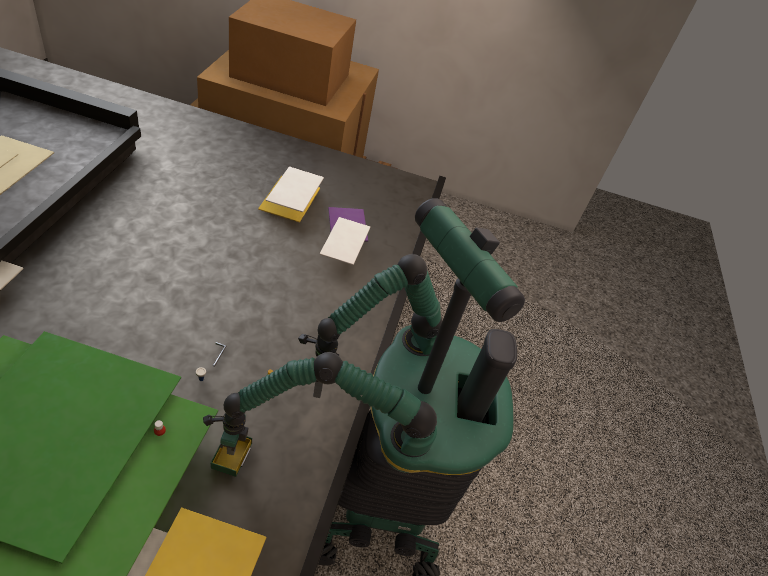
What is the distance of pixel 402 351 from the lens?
6.826ft

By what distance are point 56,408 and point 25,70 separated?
240.7 cm

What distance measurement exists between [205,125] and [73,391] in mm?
1852

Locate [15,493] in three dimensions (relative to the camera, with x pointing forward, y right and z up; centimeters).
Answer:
(168.9, -105.2, -58.6)

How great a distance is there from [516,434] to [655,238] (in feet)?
8.030

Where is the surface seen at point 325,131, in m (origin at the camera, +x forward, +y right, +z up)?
(3.427, -0.339, 0.906)

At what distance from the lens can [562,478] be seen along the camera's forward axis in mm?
3102

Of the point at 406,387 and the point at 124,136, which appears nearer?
the point at 406,387

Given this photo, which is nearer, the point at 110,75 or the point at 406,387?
the point at 406,387

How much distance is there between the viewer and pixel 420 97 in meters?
4.210

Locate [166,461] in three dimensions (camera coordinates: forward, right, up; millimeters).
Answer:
(1851, -680, -543)

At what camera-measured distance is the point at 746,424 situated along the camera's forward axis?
11.773 ft

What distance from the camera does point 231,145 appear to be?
3221mm

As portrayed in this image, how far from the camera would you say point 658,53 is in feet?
11.907

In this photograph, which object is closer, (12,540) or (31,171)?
(12,540)

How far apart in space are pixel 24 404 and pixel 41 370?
0.435ft

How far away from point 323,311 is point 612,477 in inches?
72.96

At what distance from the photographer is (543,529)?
2.887 meters

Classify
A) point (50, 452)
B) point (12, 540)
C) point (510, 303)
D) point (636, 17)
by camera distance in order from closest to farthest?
point (510, 303)
point (12, 540)
point (50, 452)
point (636, 17)

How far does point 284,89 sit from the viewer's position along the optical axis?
342.6 cm

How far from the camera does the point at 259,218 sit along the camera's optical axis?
2.850 m

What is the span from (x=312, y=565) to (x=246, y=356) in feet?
2.724

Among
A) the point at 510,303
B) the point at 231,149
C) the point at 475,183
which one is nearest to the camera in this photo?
the point at 510,303
